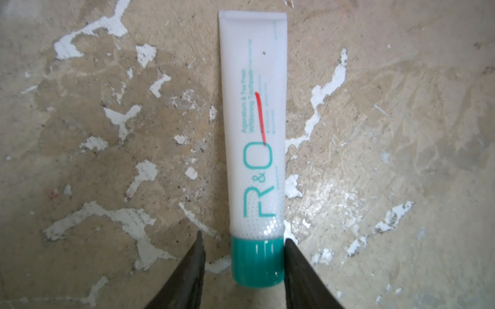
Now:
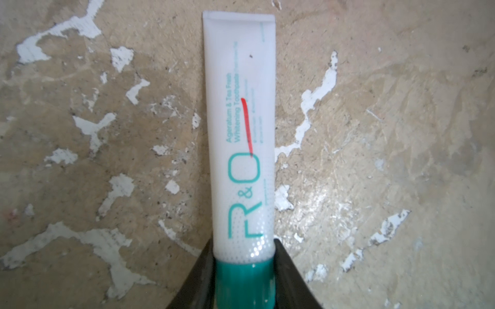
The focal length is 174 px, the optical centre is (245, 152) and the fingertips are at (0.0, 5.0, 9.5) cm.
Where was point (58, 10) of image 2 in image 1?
[89, 11]
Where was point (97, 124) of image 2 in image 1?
[124, 115]
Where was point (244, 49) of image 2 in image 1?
[258, 47]
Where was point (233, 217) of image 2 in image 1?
[248, 199]
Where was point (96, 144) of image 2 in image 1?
[124, 133]
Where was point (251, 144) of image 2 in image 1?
[264, 134]
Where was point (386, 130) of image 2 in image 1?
[393, 125]
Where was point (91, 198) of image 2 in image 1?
[120, 181]
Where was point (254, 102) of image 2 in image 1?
[267, 96]
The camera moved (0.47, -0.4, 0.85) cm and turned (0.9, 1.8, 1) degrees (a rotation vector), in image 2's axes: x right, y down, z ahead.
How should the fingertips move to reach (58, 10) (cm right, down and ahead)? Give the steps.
Match in image 1: (89, 11)
Lens distortion: small
Corrected for the turn = (89, 11) rotated by (-0.9, -1.8, -1) degrees = (78, 14)
Parallax in x = 78 - 58 = 20 px
Pixels from centre = 78 - 245 = -167 px
Depth = (focal length * move right - pixels from centre * move ahead) / parallax = (174 * 0.47 - (-167) * 0.85) / 20 = (81.78 - (-141.95)) / 20 = 223.73 / 20 = 11.2 cm
Right of the camera: about -12.2 cm
Down from the camera: about -8.6 cm
From the fingertips = (right, down, depth) - fingertips = (-12.2, -8.6, 11.2) - (0.0, 5.0, 9.5) = (-12.2, -13.6, 1.7) cm
Between the fingers? no
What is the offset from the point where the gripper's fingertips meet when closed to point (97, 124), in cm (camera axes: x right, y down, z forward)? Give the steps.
Match in image 1: (124, 115)
Lens distortion: small
Corrected for the turn = (124, 115) rotated by (-0.9, -1.8, -1) degrees = (115, 119)
Parallax in x = 115 - 97 = 18 px
Pixels from centre = 115 - 245 = -130 px
Depth = (focal length * move right - pixels from centre * move ahead) / parallax = (174 * 0.47 - (-130) * 0.85) / 18 = (81.78 - (-110.5)) / 18 = 192.28 / 18 = 10.7 cm
Right of the camera: about -9.2 cm
Down from the camera: about -1.6 cm
From the fingertips = (right, down, depth) - fingertips = (-9.2, -1.6, 10.7) - (0.0, 5.0, 9.5) = (-9.2, -6.6, 1.2) cm
Between the fingers? no
